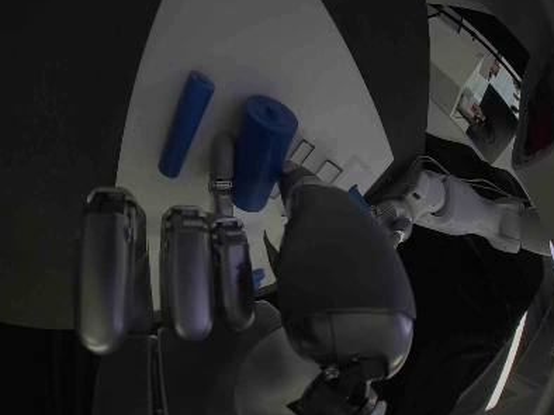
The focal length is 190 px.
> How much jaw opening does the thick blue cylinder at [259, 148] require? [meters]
0.029 meters
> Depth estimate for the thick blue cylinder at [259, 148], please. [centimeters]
It's about 10.7 centimeters away.
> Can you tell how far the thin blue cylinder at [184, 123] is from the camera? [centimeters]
I'd say 8.9 centimeters.
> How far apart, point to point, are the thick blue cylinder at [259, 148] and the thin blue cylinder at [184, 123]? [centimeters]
The distance is about 4.2 centimeters.
